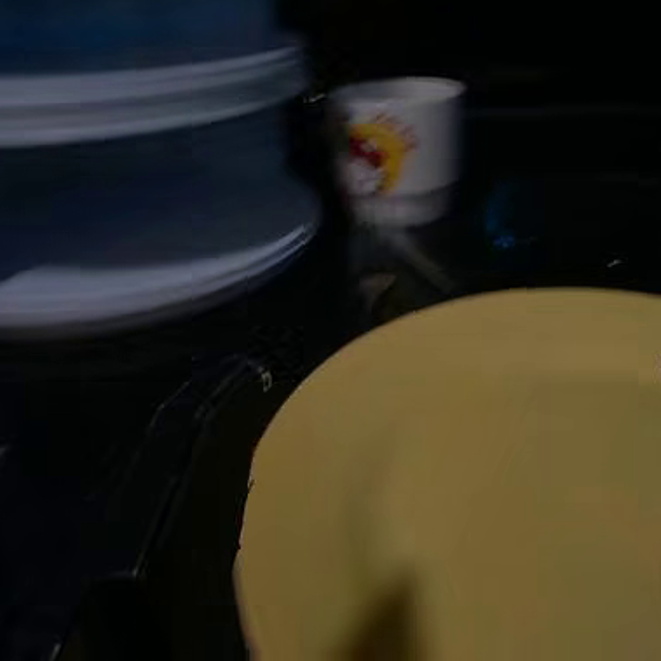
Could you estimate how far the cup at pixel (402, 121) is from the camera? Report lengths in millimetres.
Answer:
about 405 mm
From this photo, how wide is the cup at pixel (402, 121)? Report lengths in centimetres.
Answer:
about 6.9 cm
